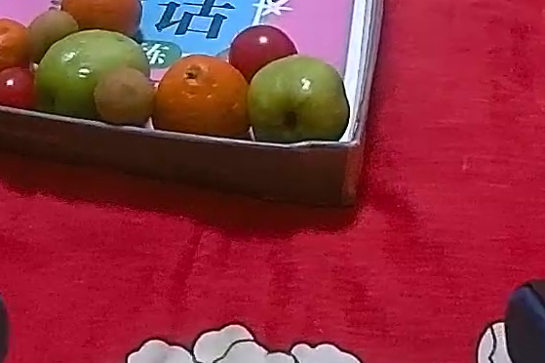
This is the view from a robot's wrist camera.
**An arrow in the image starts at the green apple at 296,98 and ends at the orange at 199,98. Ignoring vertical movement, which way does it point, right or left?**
left

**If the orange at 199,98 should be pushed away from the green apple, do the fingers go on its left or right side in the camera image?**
right

